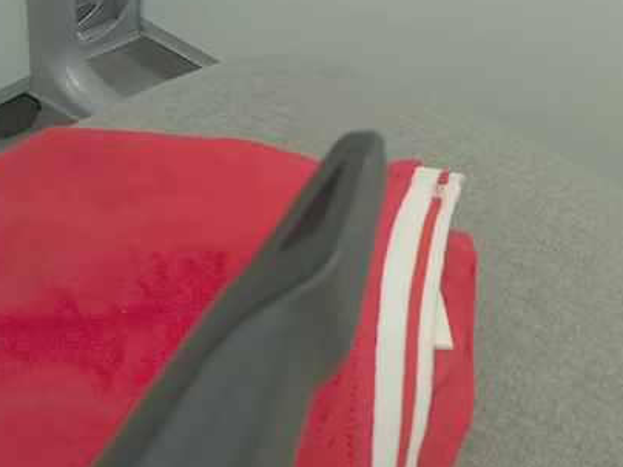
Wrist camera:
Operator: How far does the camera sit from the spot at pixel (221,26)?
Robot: 82.6cm.
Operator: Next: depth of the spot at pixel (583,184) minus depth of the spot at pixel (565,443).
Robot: 12.6cm.
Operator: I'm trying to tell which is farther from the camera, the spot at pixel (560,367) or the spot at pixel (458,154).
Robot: The spot at pixel (458,154).
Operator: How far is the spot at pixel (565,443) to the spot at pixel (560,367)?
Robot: 3.1cm.
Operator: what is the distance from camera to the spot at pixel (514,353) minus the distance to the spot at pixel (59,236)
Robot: 5.1cm.
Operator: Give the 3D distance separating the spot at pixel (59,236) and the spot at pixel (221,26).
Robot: 64.0cm.
